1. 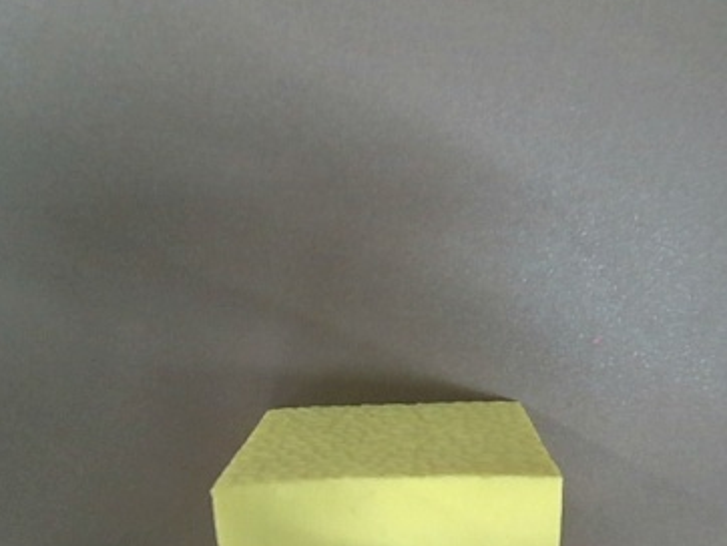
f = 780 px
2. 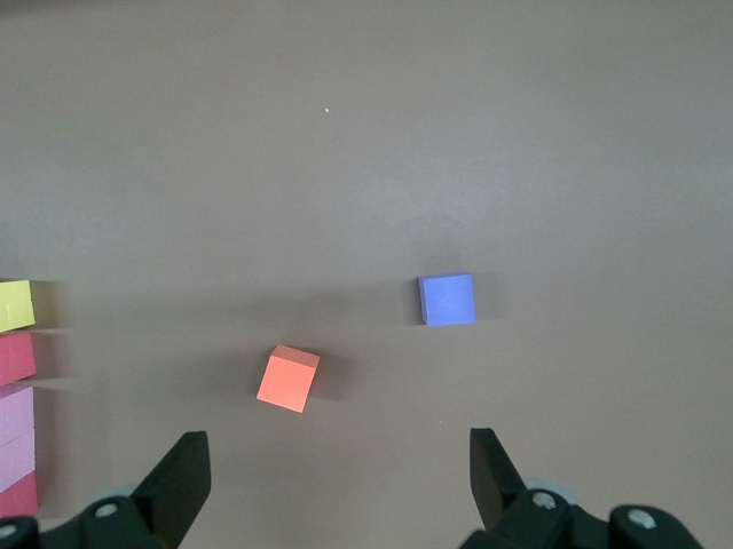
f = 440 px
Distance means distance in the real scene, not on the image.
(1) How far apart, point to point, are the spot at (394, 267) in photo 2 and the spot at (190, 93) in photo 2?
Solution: About 35.5 centimetres, straight-line.
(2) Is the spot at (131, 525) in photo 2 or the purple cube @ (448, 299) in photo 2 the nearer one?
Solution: The closer one is the spot at (131, 525) in photo 2.
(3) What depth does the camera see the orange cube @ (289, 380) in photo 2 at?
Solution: I'd estimate 54.8 centimetres.
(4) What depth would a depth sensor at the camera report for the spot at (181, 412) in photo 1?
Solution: I'd estimate 18.7 centimetres.
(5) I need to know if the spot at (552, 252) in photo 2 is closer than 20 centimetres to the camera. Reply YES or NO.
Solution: NO.
